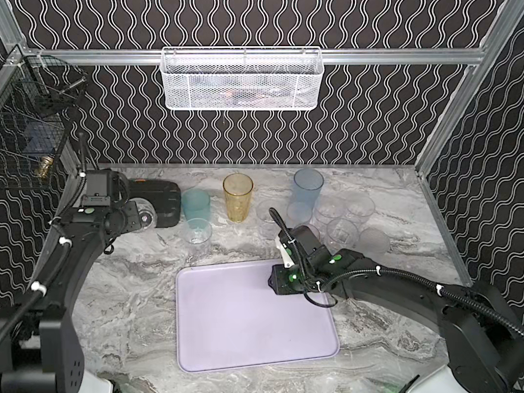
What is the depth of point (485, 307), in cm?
43.7
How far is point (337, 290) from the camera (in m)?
0.629
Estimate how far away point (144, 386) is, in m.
0.809
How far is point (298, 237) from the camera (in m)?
0.692
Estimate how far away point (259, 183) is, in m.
1.196
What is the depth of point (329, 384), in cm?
80.9
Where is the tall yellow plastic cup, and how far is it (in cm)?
(238, 193), 97.5 cm
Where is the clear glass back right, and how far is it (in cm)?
(360, 206), 107.0 cm
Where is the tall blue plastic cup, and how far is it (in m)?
(308, 183), 0.994 m
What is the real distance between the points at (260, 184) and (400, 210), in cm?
43.9
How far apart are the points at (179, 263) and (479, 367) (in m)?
0.709
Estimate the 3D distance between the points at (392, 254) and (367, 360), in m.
0.316
